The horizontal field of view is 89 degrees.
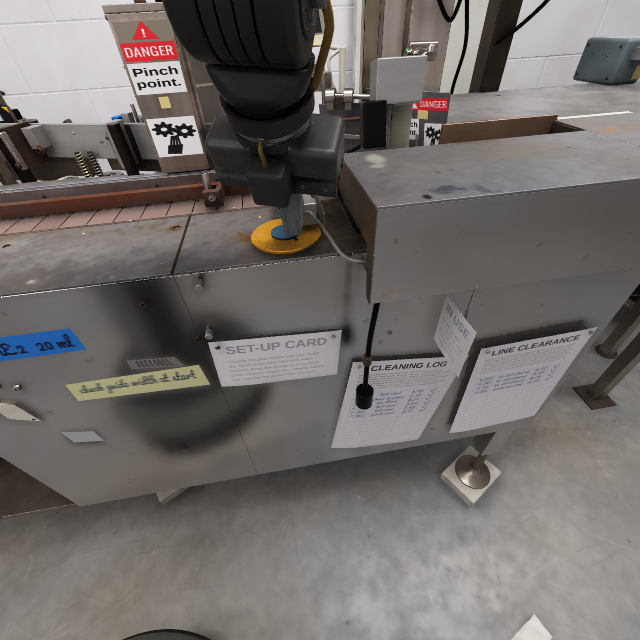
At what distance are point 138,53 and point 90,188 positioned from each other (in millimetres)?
218

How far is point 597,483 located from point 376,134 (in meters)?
1.26

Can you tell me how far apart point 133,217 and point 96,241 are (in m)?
0.07

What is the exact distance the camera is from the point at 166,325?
0.42m

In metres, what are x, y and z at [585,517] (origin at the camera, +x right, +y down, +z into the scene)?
(0.783, 0.582, 0.949)

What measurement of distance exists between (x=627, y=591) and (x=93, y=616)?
137.7 centimetres

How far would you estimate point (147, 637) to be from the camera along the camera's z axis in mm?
656

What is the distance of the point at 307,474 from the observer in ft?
3.52

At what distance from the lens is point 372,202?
28.9 cm

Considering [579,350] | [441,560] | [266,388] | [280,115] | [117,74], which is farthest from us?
[117,74]

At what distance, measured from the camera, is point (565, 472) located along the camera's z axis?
1044 millimetres

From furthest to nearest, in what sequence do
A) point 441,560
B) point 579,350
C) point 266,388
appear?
point 441,560
point 579,350
point 266,388

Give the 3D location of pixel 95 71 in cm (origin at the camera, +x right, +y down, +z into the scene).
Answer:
(-87.5, -96.8, 125.5)

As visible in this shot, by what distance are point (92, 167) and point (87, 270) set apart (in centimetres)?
46.3

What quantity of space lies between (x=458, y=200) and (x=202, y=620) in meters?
1.10

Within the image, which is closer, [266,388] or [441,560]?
[266,388]

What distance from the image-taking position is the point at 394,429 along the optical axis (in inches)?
27.59

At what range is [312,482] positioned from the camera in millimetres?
1054

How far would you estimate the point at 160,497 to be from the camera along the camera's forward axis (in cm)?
100.3

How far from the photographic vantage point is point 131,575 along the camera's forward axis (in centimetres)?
89.4

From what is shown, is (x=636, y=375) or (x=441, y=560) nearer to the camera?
(x=441, y=560)

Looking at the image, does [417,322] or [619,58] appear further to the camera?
[619,58]

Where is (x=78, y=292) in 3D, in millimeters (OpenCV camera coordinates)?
(-276, -31, 369)
